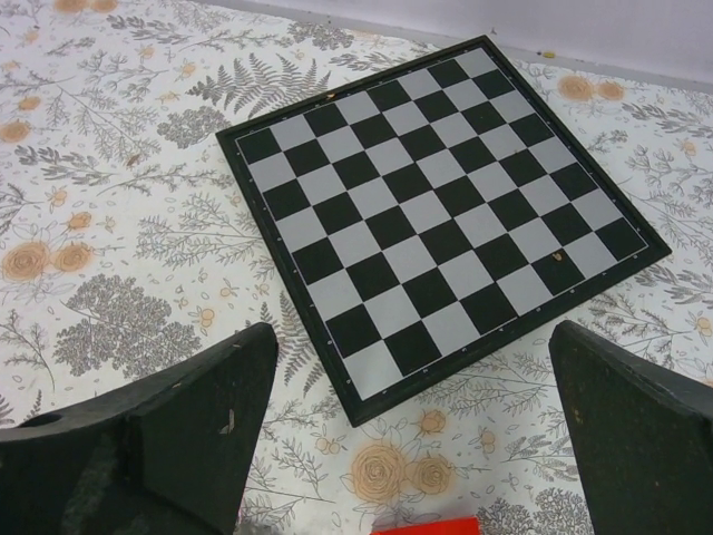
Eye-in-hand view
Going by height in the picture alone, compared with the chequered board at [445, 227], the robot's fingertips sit lower.
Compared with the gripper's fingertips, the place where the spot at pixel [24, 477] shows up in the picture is lower.
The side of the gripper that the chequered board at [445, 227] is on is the right.
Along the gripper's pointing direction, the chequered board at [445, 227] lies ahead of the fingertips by 22.8 cm.
